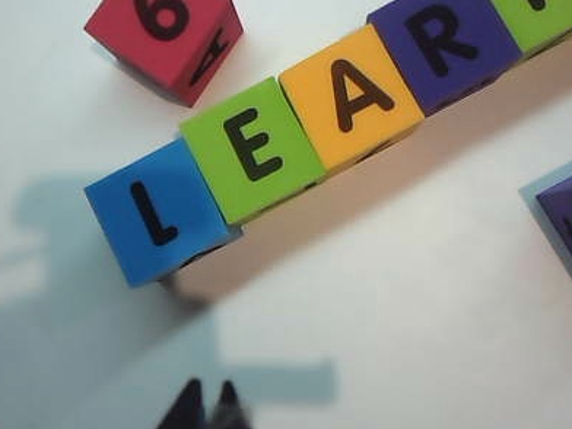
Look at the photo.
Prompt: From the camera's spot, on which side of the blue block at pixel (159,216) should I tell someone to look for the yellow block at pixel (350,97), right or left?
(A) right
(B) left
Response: A

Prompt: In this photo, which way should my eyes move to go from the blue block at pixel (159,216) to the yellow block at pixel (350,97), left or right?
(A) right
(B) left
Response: A

